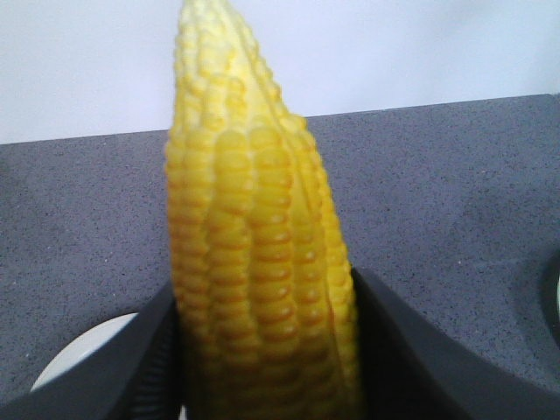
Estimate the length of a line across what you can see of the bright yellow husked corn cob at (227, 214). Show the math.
Physical size ≈ 3.8 cm
Endpoints: (169, 222), (331, 202)
Size in pixels = √((331 - 169)² + (222 - 202)²) = 163 px
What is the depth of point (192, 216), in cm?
9.3
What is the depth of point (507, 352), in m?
0.432
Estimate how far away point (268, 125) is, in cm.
9.5
